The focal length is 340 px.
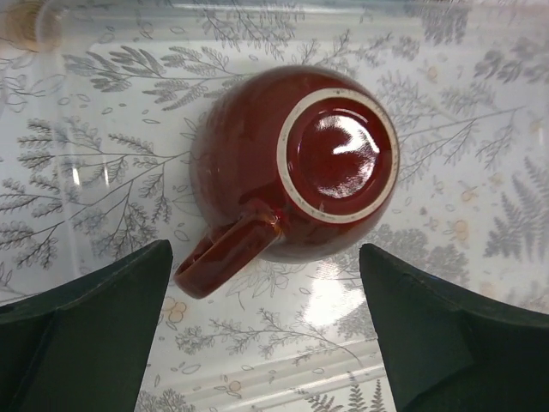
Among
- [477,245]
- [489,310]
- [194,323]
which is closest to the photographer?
[489,310]

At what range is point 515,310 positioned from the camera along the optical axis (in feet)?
0.259

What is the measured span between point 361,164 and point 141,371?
0.114m

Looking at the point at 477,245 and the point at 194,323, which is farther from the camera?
the point at 477,245

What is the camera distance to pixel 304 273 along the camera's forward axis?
0.742ft

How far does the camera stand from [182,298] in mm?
205

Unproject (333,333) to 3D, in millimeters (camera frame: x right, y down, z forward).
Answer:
(46, 87, 234)

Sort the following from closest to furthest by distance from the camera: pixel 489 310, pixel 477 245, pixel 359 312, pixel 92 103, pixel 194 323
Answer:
pixel 489 310 < pixel 92 103 < pixel 194 323 < pixel 359 312 < pixel 477 245

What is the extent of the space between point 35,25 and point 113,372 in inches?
7.23

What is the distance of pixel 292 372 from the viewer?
228mm

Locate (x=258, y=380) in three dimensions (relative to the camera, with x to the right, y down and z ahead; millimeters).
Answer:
(-6, 114, 222)

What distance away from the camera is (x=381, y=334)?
0.122m

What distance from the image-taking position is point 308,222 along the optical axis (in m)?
0.137

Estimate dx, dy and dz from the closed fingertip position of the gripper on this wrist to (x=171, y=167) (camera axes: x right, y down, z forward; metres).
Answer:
(-0.056, -0.042, 0.050)

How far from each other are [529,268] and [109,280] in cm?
32.6

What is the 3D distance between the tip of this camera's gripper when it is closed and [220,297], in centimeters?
7.8

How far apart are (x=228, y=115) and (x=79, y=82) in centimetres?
10.1

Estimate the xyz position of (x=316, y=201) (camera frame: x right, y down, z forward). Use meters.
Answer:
(0.020, -0.003, 0.135)

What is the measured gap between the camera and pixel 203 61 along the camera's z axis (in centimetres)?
20.0

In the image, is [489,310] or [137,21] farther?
[137,21]

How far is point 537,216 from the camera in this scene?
0.280 metres

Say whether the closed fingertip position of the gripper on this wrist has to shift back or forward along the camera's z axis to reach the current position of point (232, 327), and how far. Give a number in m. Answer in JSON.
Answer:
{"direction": "forward", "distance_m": 0.066}

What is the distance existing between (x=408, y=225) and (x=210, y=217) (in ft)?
0.502

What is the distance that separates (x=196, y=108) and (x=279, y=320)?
14.5 centimetres

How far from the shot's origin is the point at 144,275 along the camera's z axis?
118 mm

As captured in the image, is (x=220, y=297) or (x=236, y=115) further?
(x=220, y=297)

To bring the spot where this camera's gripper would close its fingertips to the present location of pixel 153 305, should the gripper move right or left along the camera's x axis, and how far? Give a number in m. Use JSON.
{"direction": "left", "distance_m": 0.042}
